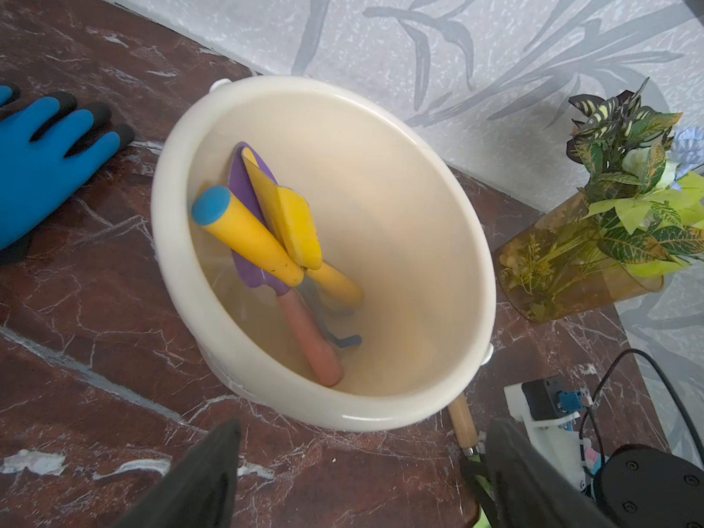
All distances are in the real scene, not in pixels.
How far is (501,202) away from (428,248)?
45.5 cm

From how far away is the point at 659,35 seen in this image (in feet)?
1.489

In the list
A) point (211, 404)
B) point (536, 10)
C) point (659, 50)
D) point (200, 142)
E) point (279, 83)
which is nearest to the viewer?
point (200, 142)

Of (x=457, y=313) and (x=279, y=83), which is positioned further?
(x=457, y=313)

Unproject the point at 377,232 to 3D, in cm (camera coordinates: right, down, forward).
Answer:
(2.7, -3.0, 31.8)

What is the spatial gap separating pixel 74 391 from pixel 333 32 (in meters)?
0.496

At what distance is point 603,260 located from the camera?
0.413 metres

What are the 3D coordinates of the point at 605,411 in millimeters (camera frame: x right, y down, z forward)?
(425, 230, 522)

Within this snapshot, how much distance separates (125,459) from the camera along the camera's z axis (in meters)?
0.238

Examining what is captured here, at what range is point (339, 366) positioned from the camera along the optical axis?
12.14 inches

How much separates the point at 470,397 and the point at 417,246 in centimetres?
23.1

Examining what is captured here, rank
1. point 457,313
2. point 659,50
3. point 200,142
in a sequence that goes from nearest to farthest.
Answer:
1. point 200,142
2. point 457,313
3. point 659,50

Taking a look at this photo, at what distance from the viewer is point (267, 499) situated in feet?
0.874

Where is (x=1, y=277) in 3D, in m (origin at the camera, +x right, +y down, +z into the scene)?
(-0.265, 0.010, 0.248)

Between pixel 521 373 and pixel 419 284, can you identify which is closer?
pixel 419 284

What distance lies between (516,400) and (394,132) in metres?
0.255

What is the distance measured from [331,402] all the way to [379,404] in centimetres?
2.5

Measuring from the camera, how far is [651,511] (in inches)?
7.18

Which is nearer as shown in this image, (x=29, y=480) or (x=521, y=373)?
(x=29, y=480)

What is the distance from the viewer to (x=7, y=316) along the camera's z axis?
9.46 inches

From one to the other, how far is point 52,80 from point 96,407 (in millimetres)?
308

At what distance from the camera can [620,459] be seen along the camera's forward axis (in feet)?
0.681

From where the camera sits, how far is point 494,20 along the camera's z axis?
17.48 inches
